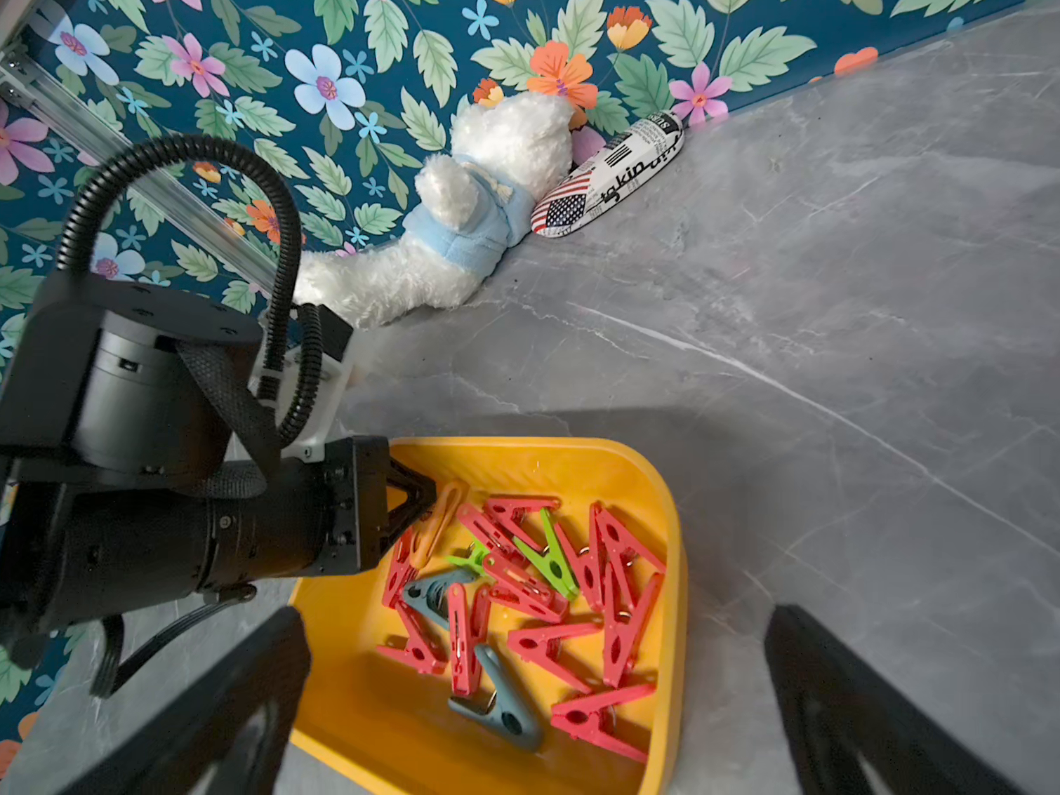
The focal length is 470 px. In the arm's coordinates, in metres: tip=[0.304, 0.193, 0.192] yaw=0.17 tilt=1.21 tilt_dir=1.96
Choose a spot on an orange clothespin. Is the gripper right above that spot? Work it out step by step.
Orange clothespin: at (447, 511)
Spot straight below the gripper: (728, 719)
Offset right in the image: about -0.157 m
Offset up in the image: about 0.117 m
Image right, in the arm's axes = (cos(yaw), sin(yaw)) = (cos(0.17), sin(0.17)) = (0.986, 0.169)
Image up, in the arm's axes = (-sin(yaw), cos(yaw)) = (-0.169, 0.986)
Move = offset right * image right + offset up * image up = -0.157 * (0.986, 0.169) + 0.117 * (-0.169, 0.986) = (-0.175, 0.089) m
Goal = tip + move = (0.304, 0.193) + (-0.175, 0.089) = (0.129, 0.282) m
Distance to move = sqrt((-0.175)^2 + 0.089^2) = 0.196 m
Lined up (within 0.02 m)? 0.196 >= 0.02, so no
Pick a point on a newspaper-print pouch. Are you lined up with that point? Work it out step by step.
Newspaper-print pouch: at (611, 179)
Spot straight below the gripper: (728, 719)
Offset right in the image: about 0.003 m
Offset up in the image: about 0.369 m
Image right, in the arm's axes = (cos(yaw), sin(yaw)) = (cos(0.17), sin(0.17)) = (0.986, 0.169)
Image up, in the arm's axes = (-sin(yaw), cos(yaw)) = (-0.169, 0.986)
Move = offset right * image right + offset up * image up = 0.003 * (0.986, 0.169) + 0.369 * (-0.169, 0.986) = (-0.059, 0.364) m
Goal = tip + move = (0.304, 0.193) + (-0.059, 0.364) = (0.245, 0.557) m
Distance to move = sqrt((-0.059)^2 + 0.364^2) = 0.369 m
Lined up (within 0.02 m)? 0.369 >= 0.02, so no
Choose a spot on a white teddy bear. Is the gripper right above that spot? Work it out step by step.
White teddy bear: at (458, 231)
Spot straight below the gripper: (728, 719)
Offset right in the image: about -0.120 m
Offset up in the image: about 0.319 m
Image right, in the arm's axes = (cos(yaw), sin(yaw)) = (cos(0.17), sin(0.17)) = (0.986, 0.169)
Image up, in the arm's axes = (-sin(yaw), cos(yaw)) = (-0.169, 0.986)
Move = offset right * image right + offset up * image up = -0.120 * (0.986, 0.169) + 0.319 * (-0.169, 0.986) = (-0.172, 0.294) m
Goal = tip + move = (0.304, 0.193) + (-0.172, 0.294) = (0.132, 0.487) m
Distance to move = sqrt((-0.172)^2 + 0.294^2) = 0.341 m
Lined up (within 0.02 m)? 0.341 >= 0.02, so no
